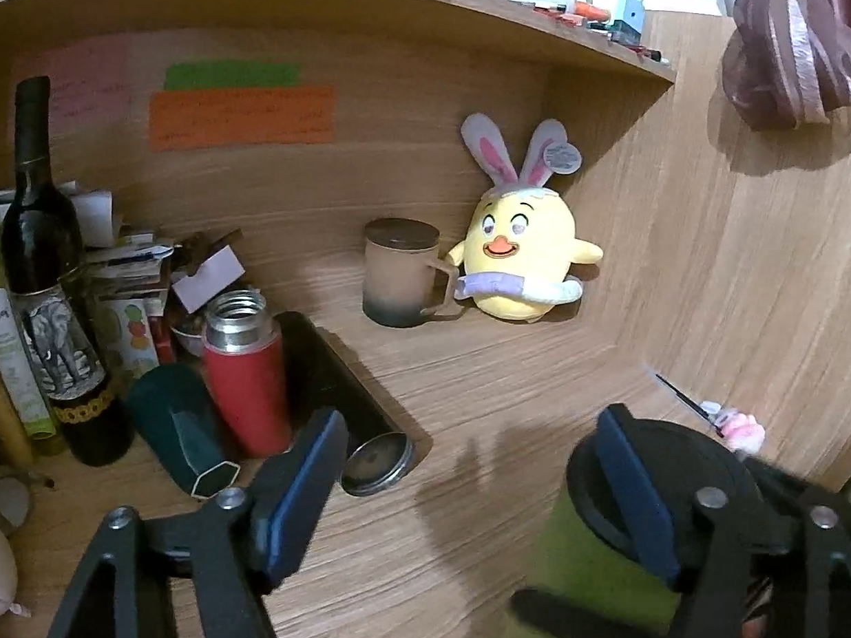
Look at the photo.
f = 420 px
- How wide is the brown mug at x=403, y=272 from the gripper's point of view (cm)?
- roughly 10.8 cm
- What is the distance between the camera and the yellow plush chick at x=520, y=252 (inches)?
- Somewhere near 20.2 in.
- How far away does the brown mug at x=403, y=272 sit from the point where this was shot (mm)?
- Its depth is about 479 mm.
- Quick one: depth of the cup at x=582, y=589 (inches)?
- Roughly 4.2 in.
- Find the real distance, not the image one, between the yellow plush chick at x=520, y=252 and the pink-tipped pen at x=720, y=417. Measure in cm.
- Close to 31.3 cm.
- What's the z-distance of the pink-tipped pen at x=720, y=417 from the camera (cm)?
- Somewhere near 41.2 cm.
